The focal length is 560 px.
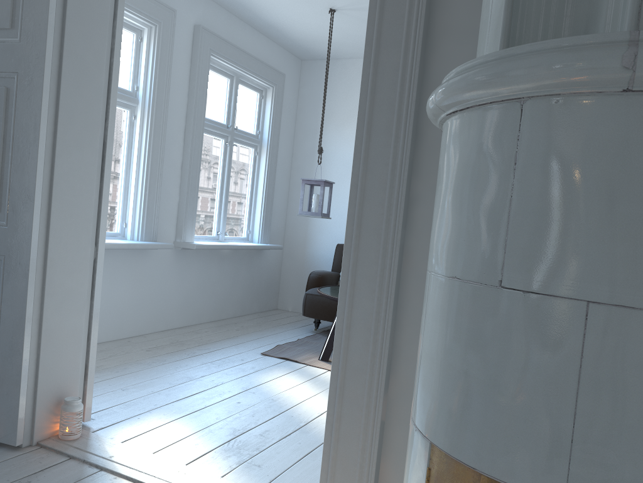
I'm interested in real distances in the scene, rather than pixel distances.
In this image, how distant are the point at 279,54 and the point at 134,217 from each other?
2.59m

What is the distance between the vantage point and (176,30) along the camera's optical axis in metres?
4.39

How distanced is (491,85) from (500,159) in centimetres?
12

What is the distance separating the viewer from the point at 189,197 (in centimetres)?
467

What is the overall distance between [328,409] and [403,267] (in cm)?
48

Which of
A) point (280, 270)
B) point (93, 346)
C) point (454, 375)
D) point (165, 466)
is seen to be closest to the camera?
point (454, 375)

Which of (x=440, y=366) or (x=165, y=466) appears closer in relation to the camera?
(x=440, y=366)

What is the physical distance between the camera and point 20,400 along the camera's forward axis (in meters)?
2.20

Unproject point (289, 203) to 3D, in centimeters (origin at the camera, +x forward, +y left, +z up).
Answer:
(631, 37, 55)

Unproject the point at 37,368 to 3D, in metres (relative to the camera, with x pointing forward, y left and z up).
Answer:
(2.27, 1.16, -0.47)

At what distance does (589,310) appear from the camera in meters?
0.84

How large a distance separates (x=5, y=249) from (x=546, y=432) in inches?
82.8

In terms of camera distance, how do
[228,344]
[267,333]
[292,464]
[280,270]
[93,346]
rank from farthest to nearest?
[280,270] → [267,333] → [228,344] → [93,346] → [292,464]

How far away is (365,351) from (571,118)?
0.94 meters

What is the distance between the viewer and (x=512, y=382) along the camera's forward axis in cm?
91

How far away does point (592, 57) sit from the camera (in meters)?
0.81

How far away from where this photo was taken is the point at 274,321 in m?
5.57

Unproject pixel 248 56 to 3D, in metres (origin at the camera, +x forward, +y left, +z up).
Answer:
(5.20, 0.68, 1.82)

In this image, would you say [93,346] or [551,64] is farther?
[93,346]

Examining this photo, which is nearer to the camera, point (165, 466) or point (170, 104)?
point (165, 466)

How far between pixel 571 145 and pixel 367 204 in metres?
0.80

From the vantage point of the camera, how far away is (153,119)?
165 inches

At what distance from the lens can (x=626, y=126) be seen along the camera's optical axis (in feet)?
2.69
